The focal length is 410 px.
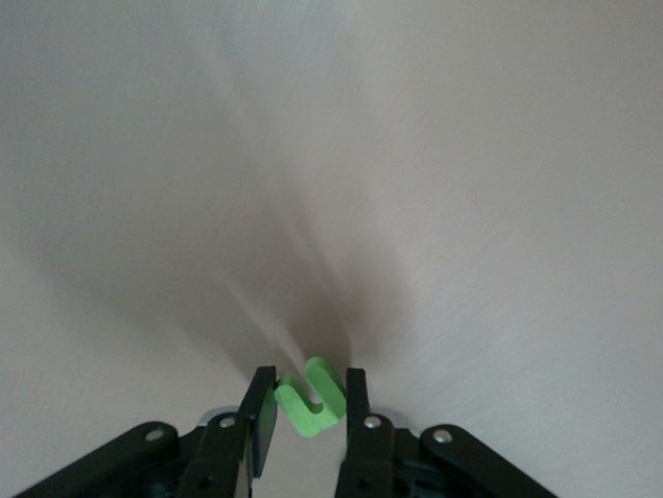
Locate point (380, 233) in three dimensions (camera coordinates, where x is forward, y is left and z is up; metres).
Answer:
(0.157, -0.019, 0.006)

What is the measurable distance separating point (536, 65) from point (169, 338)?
17.5cm

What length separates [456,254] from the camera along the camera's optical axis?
0.158 meters

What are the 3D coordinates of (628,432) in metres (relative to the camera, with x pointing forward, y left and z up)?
(0.169, -0.127, -0.078)

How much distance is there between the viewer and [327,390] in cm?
15.1

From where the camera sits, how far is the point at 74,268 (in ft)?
0.522

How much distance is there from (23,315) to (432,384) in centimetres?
16.9

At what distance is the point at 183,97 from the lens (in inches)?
5.86

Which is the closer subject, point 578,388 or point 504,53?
point 504,53

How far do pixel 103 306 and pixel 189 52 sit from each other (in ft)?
0.338

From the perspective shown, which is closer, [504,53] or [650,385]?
[504,53]

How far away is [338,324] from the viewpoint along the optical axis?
0.534 ft

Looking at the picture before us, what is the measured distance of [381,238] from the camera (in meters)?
0.157

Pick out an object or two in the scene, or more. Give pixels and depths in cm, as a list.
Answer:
- green letter [328, 390]: 15.1 cm

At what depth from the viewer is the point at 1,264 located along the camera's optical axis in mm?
159

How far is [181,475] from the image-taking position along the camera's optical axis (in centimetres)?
10.5

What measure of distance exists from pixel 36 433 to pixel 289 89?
0.579 feet
